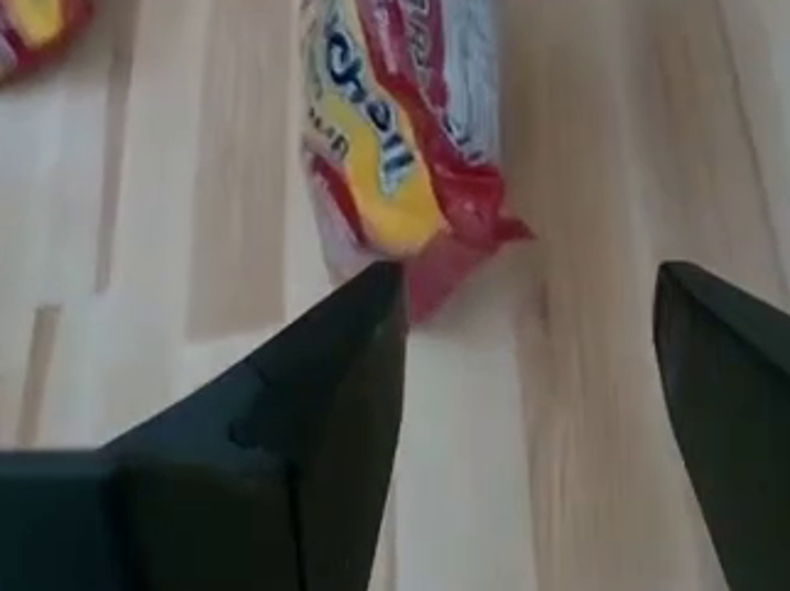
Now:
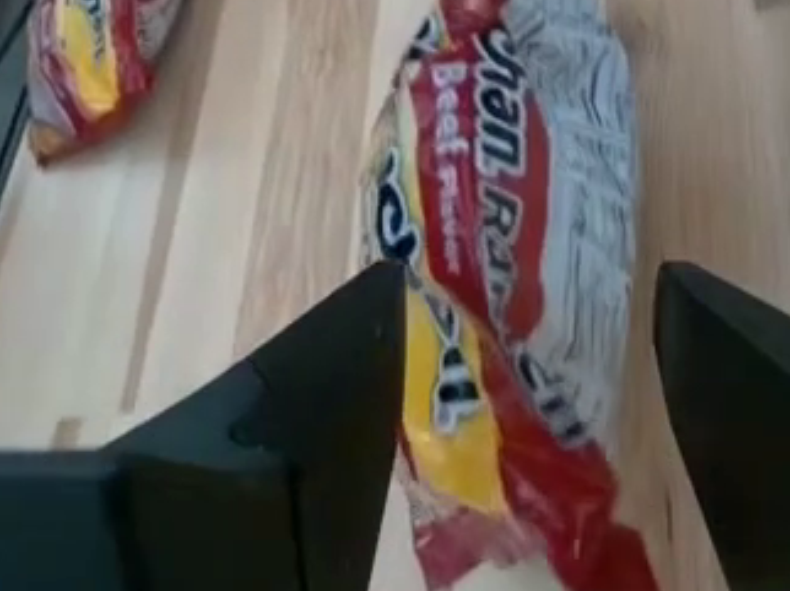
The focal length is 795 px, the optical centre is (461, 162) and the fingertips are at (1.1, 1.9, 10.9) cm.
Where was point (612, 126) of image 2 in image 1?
out of view
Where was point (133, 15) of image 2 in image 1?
out of view
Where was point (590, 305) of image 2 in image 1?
[476, 105]
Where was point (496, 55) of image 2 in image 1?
out of view
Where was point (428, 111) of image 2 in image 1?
out of view
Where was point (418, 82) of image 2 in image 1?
out of view
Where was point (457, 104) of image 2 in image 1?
out of view
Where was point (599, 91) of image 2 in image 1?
out of view
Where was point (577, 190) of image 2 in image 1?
[461, 31]
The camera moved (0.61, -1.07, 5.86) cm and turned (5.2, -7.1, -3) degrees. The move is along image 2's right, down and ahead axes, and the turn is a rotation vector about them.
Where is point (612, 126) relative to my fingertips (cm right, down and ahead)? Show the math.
Same point in image 1: out of view, so can't triangulate
Depth ≈ 15.2 cm
Right of the camera = (x − centre x) × depth ÷ focal length = (612 − 461) × 15.2 ÷ 795 = 2.9 cm
Down from the camera = (y − centre y) × depth ÷ focal length = (126 − 162) × 15.2 ÷ 795 = -0.7 cm
Offset = (right, down, depth) − fingertips = (2.9, -0.7, 15.2) − (1.1, 1.9, 10.9) = (1.8, -2.6, 4.3) cm
Is that point where the fingertips would close? no
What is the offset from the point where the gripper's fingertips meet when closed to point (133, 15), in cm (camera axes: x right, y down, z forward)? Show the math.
Same point in image 1: out of view, so can't triangulate
Depth ≈ 32.1 cm
Right of the camera = (x − centre x) × depth ÷ focal length = (133 − 461) × 32.1 ÷ 795 = -13.2 cm
Down from the camera = (y − centre y) × depth ÷ focal length = (15 − 162) × 32.1 ÷ 795 = -5.9 cm
Offset = (right, down, depth) − fingertips = (-13.2, -5.9, 32.1) − (1.1, 1.9, 10.9) = (-14.3, -7.8, 21.2) cm
Is that point where the fingertips would close? no
